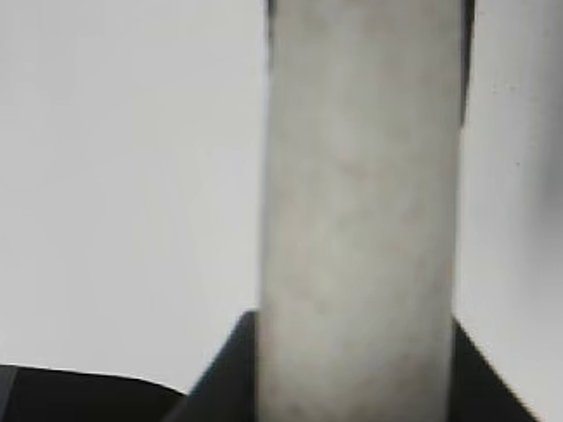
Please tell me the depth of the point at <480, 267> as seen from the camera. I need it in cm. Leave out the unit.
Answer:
24.0
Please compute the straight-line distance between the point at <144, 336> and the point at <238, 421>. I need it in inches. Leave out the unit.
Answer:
7.8
